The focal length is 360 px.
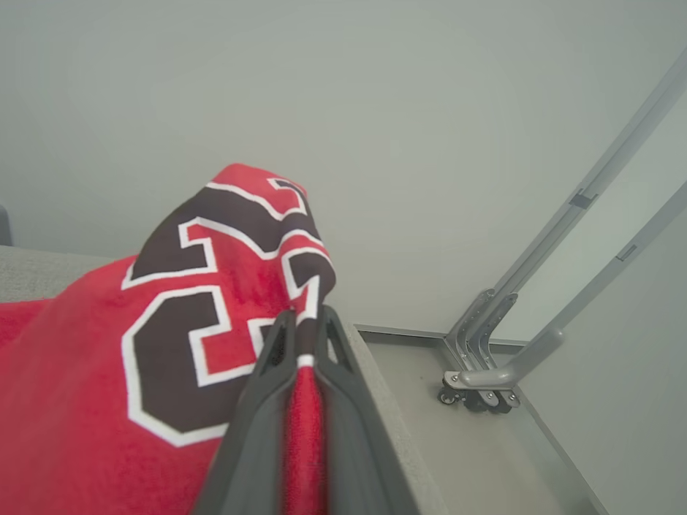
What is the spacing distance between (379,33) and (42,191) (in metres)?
0.468

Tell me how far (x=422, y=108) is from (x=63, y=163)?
476mm

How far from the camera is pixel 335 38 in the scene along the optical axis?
441mm

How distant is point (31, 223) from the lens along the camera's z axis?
1.466 feet

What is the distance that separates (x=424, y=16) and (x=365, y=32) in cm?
7.1

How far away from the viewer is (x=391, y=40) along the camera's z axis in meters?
0.459

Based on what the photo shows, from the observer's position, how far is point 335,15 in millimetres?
425

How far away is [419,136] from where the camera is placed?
21.51 inches

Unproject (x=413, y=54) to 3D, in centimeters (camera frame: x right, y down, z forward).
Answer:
(8.4, -25.0, 47.5)

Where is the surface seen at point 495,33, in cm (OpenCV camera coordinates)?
(18.8, -27.9, 49.0)

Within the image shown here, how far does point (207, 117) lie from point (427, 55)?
28.6cm

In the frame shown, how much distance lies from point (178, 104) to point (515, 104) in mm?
462

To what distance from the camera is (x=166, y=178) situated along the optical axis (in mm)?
473

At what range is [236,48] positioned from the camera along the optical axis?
41.9 centimetres

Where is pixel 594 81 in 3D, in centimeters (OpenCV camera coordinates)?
(35.9, -25.3, 57.1)

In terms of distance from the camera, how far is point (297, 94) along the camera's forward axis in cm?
46.5

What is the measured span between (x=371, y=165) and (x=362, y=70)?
0.421 ft

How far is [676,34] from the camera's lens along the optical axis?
21.58 inches
